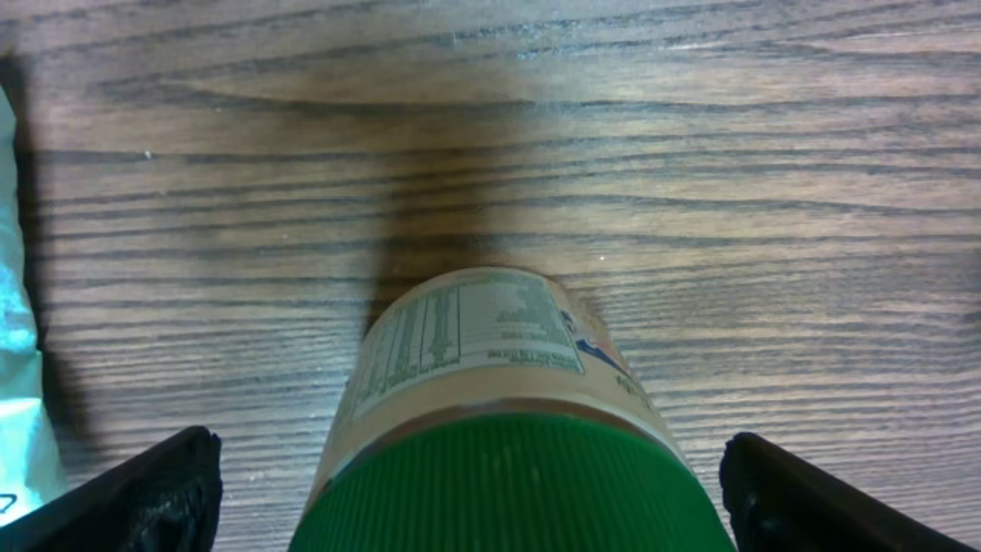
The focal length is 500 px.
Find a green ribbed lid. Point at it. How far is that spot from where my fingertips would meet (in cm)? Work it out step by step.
Where the fingertips would meet: at (484, 456), depth: about 9.5 cm
Green ribbed lid: at (506, 482), depth: about 5.8 cm
Ahead = object depth - fingertip depth = 5.8 - 9.5 = -3.7 cm
Right of the fingertips: about 0.3 cm
Down from the fingertips: about -1.1 cm
Straight-line distance = sqrt(ahead^2 + right^2 + down^2) = sqrt((-3.7)^2 + 0.3^2 + (-1.1)^2) = 3.9 cm
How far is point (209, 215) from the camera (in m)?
0.115
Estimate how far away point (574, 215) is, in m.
0.121
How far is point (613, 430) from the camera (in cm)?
6.8
